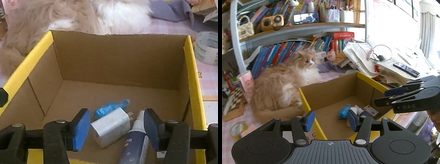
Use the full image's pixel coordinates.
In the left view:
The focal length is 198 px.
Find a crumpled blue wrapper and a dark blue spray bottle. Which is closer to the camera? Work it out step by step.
Crumpled blue wrapper: pixel (111, 106), depth: about 29.5 cm
Dark blue spray bottle: pixel (135, 142), depth: about 24.4 cm
Compare the depths: 24.4 < 29.5
Closer to the camera: dark blue spray bottle
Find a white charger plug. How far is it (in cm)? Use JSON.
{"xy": [110, 126], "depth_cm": 25.8}
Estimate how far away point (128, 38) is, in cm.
31.1
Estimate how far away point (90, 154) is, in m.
0.271
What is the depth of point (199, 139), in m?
0.083
